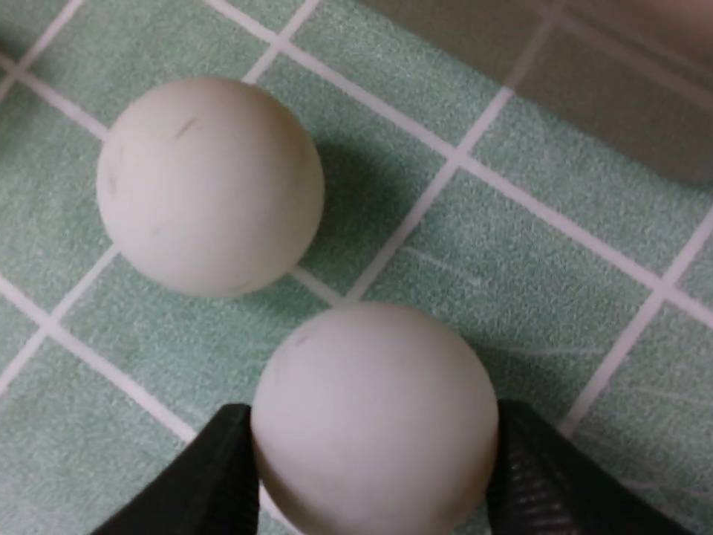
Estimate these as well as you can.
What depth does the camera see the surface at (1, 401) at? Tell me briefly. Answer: Somewhere near 142 mm.
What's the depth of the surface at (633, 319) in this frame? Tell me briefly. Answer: 135 mm from the camera.
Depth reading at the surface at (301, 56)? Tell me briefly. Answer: Close to 154 mm.
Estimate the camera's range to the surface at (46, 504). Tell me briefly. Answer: Around 136 mm.
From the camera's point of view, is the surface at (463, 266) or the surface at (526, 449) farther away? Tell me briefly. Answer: That would be the surface at (463, 266).
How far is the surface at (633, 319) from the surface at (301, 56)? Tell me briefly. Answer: It comes to 91 mm.
